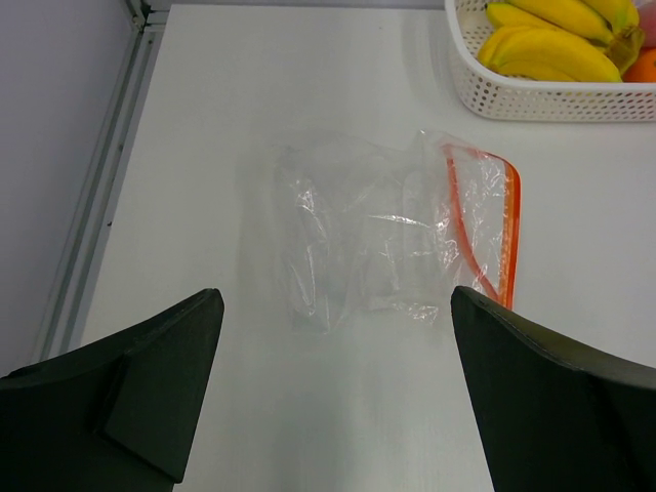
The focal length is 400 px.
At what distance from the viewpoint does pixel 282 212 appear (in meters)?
0.468

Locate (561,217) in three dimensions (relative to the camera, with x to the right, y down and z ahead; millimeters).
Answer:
(267, -34, 466)

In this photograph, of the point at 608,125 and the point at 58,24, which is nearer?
the point at 58,24

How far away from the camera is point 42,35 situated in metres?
0.446

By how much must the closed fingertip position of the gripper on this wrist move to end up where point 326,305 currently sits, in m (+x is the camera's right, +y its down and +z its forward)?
(-0.008, 0.043, 0.274)

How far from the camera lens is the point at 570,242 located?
0.453m

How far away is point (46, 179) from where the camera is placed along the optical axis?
1.491ft

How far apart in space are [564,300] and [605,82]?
268mm

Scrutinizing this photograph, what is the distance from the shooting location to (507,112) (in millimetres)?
498

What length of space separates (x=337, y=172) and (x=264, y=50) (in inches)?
9.24

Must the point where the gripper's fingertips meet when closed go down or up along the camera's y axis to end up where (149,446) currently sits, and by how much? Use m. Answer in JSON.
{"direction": "down", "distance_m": 0.028}

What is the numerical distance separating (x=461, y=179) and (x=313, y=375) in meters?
0.286

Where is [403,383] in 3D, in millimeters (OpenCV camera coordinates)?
(69, 135, 393)

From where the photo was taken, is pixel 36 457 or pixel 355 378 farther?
pixel 355 378

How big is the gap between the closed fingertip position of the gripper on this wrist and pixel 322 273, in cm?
28.9

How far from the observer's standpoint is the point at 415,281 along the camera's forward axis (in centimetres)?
43.5

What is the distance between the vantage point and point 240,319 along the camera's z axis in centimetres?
41.7

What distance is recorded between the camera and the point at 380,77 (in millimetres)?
554

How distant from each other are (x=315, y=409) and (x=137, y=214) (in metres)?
0.299

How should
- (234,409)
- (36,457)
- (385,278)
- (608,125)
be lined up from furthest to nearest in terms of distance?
(608,125), (385,278), (234,409), (36,457)

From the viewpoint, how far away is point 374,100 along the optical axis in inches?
21.12

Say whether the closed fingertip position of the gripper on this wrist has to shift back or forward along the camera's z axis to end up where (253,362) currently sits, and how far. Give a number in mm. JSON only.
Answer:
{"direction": "forward", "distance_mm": 251}

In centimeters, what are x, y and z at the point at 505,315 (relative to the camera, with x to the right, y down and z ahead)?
(4.8, 1.9, 11.1)

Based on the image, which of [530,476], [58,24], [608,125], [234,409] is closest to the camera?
[530,476]

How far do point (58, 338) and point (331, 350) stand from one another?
0.290 metres

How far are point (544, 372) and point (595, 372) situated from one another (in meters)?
0.012

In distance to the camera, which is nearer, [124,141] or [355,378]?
[355,378]
